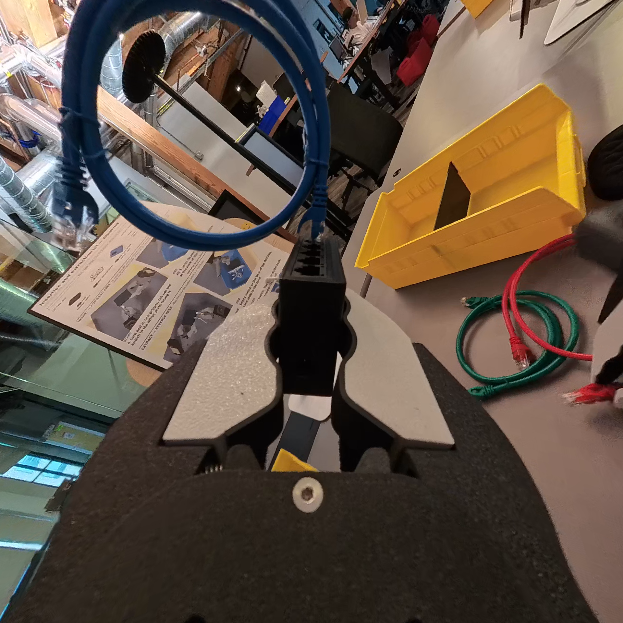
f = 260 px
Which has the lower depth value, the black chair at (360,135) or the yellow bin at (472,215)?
yellow bin
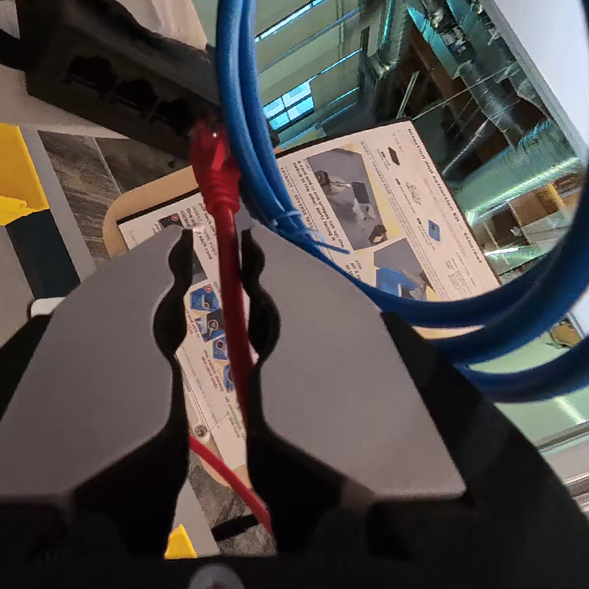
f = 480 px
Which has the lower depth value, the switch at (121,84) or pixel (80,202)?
switch at (121,84)
